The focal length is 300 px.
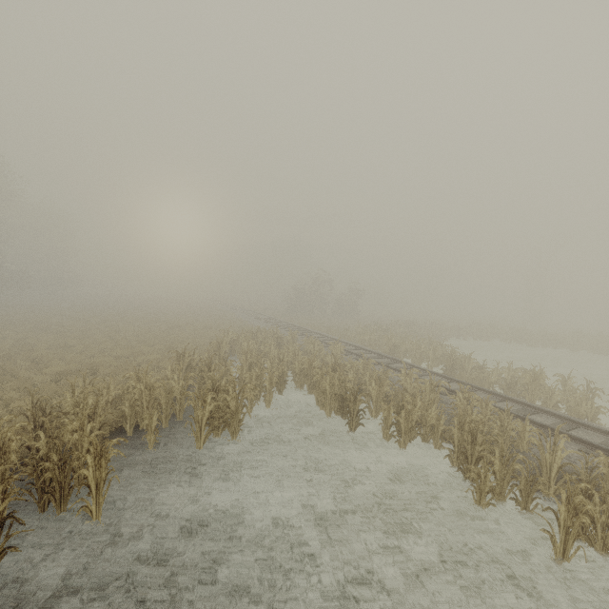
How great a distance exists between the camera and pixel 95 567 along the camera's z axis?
521 cm

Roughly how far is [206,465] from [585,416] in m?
14.2

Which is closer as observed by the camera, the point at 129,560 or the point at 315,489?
the point at 129,560

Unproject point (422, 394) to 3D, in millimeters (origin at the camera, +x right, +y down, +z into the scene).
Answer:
(4366, 3341, 11312)

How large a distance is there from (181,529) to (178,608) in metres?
1.55

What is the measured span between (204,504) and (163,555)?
4.38 ft

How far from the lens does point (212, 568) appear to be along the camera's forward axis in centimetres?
536

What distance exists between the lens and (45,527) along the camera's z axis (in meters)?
5.93

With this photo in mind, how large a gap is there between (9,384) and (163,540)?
10.6m

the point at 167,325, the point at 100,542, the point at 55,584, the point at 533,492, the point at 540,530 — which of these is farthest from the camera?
the point at 167,325

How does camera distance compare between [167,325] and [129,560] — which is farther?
[167,325]

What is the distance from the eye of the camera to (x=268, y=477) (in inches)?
313

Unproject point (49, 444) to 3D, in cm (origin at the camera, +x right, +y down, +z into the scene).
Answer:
(-518, 286, 620)

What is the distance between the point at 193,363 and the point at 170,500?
7.88 m

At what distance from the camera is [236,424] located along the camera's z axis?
9445 millimetres

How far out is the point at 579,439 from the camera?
8938 mm

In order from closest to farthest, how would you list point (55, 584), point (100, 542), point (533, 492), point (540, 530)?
point (55, 584) → point (100, 542) → point (540, 530) → point (533, 492)

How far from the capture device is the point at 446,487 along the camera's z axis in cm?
812

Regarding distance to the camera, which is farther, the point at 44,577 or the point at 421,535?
the point at 421,535

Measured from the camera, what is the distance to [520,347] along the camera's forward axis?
32.0m

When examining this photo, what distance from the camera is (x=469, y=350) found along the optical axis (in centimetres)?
2894
